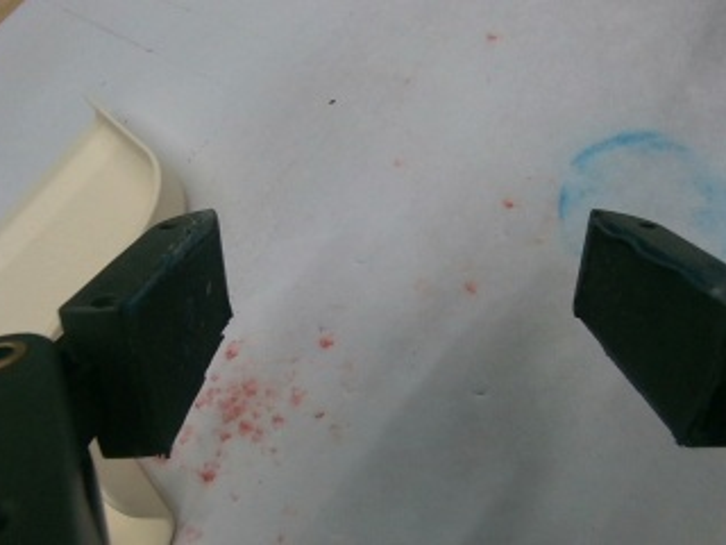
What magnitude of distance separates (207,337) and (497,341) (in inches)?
2.95

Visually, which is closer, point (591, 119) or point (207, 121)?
point (591, 119)

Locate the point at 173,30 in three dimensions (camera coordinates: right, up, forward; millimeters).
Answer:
(-96, 123, 252)

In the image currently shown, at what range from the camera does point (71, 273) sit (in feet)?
0.651

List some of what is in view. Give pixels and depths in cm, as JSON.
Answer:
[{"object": "dustpan", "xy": [32, 250], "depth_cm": 21.2}]

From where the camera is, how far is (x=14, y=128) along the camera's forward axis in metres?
0.263

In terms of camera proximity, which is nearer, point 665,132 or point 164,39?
point 665,132

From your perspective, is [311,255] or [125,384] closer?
[125,384]

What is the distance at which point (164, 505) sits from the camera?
14.2 centimetres

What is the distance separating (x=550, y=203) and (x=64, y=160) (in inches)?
8.38

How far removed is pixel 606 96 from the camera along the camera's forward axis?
15.2 cm

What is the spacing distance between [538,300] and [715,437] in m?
0.062

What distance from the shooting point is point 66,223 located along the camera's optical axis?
212 mm

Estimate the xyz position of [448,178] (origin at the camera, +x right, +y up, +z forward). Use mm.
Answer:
(28, 30, 159)

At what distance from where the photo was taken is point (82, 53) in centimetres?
27.3

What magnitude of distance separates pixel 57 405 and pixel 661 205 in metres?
0.143

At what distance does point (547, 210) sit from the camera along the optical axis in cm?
14.3

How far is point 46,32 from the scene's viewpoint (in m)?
0.298
